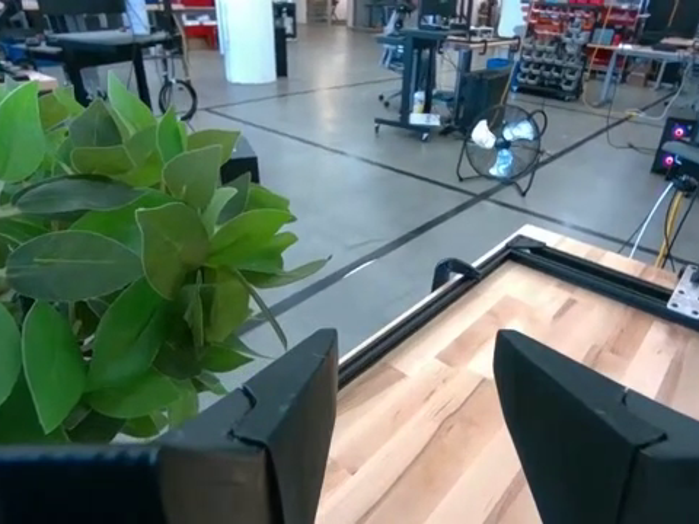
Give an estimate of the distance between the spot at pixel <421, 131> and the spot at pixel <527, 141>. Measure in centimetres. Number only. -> 85
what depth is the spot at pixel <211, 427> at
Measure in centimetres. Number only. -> 6
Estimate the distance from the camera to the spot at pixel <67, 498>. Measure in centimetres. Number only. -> 4
